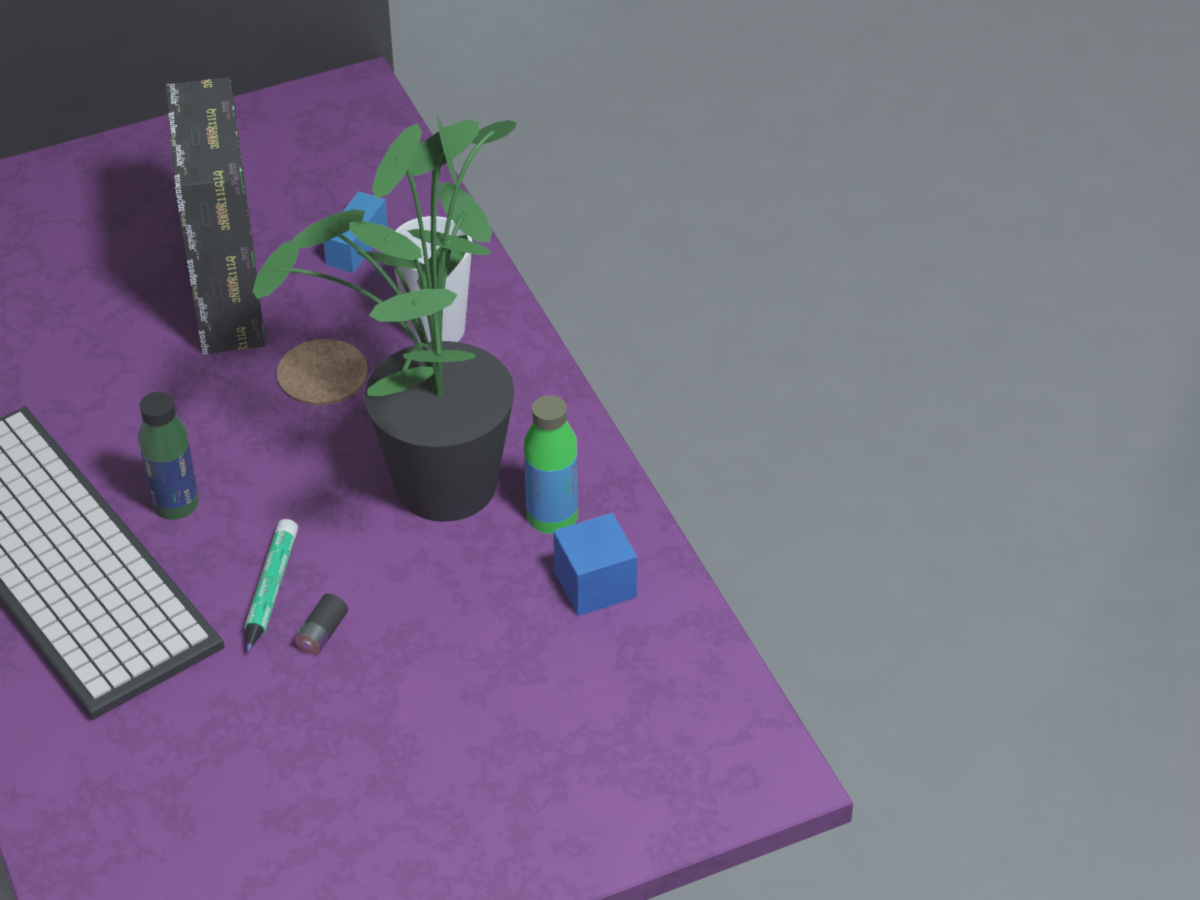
Looking at this photo, what's the depth of pixel column 496, row 447? I need it in centimeters. Reply in plain English.
The depth of pixel column 496, row 447 is 222cm.
What is the true 3D distance from the bottle located at column 550, row 467 to the block located at column 595, row 564? I need it in centimeters. Reply in plain English.
The real-world distance between the bottle located at column 550, row 467 and the block located at column 595, row 564 is approximately 10cm.
Where along the depth axis is the marker located at column 270, row 581, counting from the camera? I need it in centimeters. Reply in plain English.
The depth of the marker located at column 270, row 581 is 220cm.
Tell me: pixel column 750, row 502 or pixel column 463, row 441, which is nearer the camera? Reply in plain English.
Between pixel column 750, row 502 and pixel column 463, row 441, the one closer to the camera is pixel column 463, row 441.
Range to the bottle located at column 550, row 467? I need it in centimeters. Reply in plain English.
The bottle located at column 550, row 467 lies at roughly 220cm from the camera.
Need depth of the block located at column 595, row 564 from the camera. I need it in centimeters. Reply in plain English.
The block located at column 595, row 564 is at a depth of 216cm.
Which would the camera see as farther away: pixel column 661, row 482 or pixel column 301, row 345? Reply in plain English.
Given pixel column 661, row 482 and pixel column 301, row 345, the farther one from the lens is pixel column 661, row 482.
Find the depth of pixel column 245, row 351. I need it in centimeters. Reply in plain English.
Measured from the camera, pixel column 245, row 351 is 242cm away.
